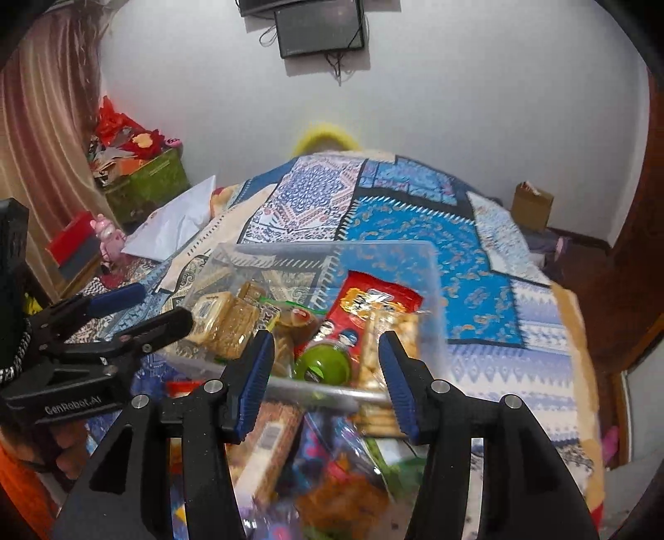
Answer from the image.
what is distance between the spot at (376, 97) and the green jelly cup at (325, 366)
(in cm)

124.9

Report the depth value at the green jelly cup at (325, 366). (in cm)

20.0

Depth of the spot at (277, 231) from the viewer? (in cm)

43.5

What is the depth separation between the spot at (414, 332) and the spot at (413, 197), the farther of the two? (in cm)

23.3

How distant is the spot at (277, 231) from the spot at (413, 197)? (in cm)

25.3

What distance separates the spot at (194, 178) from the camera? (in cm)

154.8

